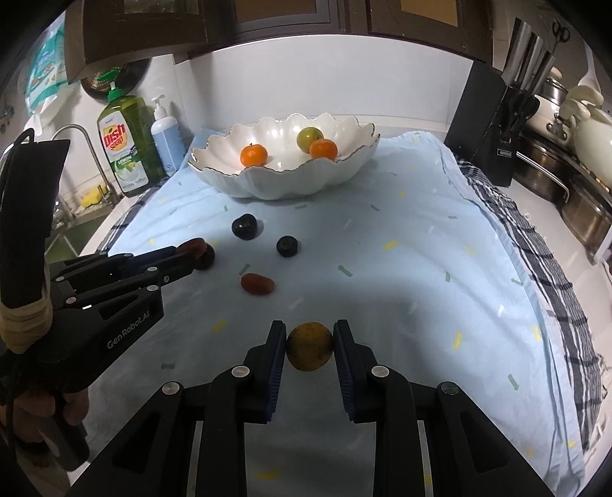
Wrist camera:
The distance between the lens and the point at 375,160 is 14.5 in.
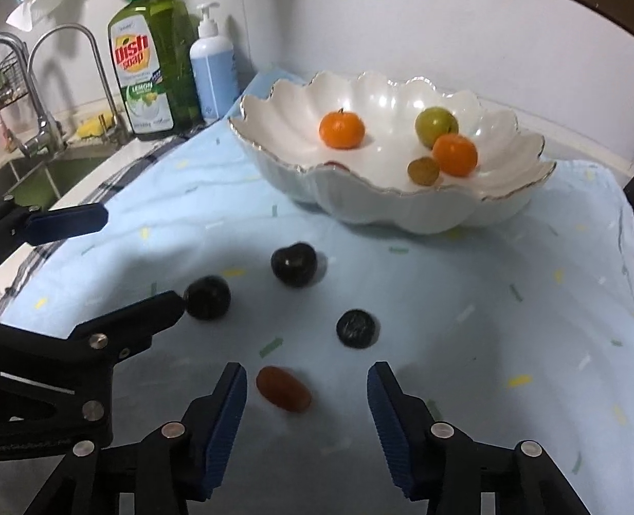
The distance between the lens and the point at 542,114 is 12.4 in.
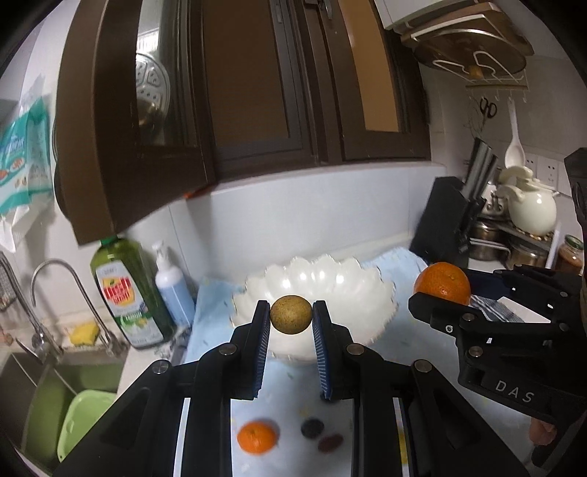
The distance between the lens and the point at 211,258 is 18.3 in.
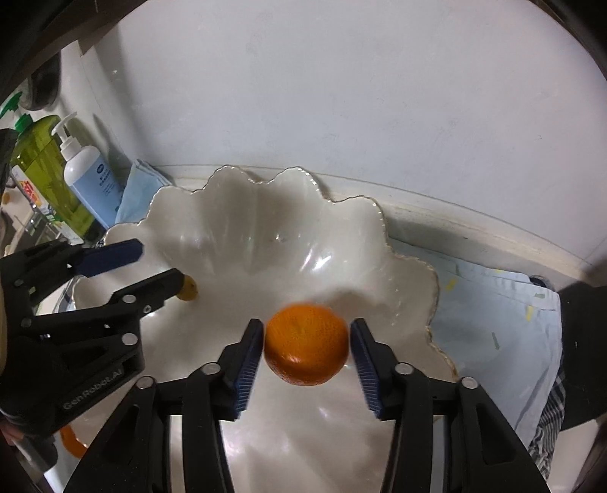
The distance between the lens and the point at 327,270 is 6.9 in.
